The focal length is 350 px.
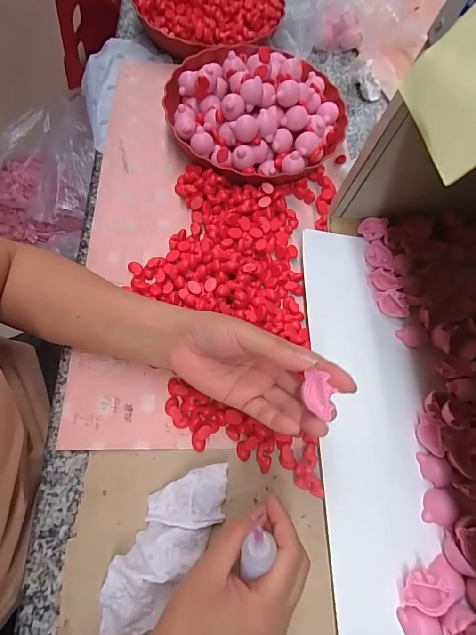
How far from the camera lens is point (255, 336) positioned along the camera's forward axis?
0.265m

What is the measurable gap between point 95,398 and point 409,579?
31.5cm

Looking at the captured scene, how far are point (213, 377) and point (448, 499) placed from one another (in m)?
0.244

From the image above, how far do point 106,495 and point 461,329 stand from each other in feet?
1.283

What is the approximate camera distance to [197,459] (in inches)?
13.18

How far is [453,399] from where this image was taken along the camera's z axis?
0.361 m

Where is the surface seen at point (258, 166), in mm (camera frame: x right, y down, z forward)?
(24, -195, 437)

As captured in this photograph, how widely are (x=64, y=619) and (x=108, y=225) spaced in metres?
0.382

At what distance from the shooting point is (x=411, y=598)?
300 millimetres

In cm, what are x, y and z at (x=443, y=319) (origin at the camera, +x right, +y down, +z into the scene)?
(22.1, 0.1, 39.0)

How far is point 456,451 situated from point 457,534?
0.067 metres

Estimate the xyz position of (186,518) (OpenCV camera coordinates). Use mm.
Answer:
(-45, 168, 297)

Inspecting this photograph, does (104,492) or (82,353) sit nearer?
(104,492)

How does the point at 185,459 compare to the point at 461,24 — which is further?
the point at 185,459

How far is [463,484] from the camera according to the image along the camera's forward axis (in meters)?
0.331

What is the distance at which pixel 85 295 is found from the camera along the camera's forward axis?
30.9 centimetres

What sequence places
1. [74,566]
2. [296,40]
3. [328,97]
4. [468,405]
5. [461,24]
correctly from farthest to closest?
[296,40] > [328,97] > [468,405] > [74,566] > [461,24]

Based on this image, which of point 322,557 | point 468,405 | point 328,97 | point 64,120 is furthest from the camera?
point 64,120

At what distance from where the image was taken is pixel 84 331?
310 mm

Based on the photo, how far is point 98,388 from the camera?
34.4 centimetres

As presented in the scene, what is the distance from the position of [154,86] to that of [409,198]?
0.403 m

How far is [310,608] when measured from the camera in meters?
0.311

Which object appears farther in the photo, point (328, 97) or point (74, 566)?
point (328, 97)
